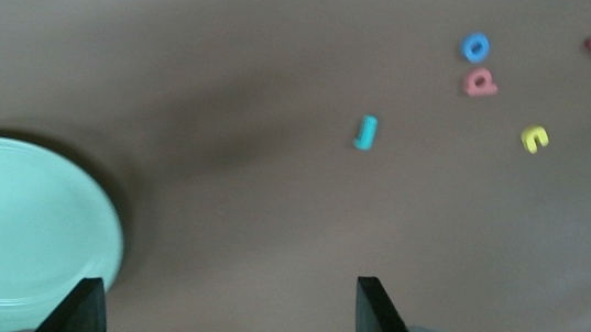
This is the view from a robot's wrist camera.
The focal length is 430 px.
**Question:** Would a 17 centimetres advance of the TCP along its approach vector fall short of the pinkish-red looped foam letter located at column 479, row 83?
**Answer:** Yes.

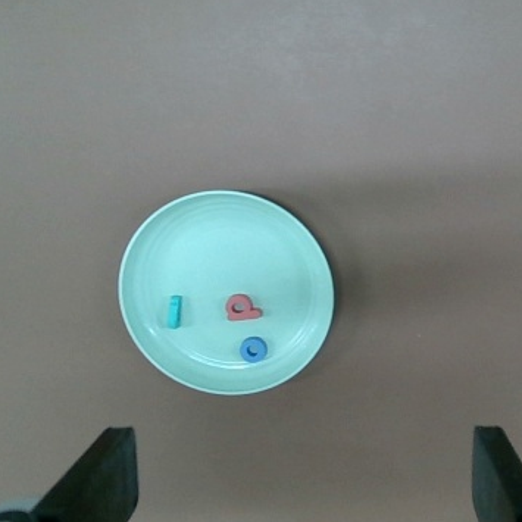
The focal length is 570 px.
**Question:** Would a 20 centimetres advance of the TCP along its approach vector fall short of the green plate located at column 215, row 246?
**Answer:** Yes.

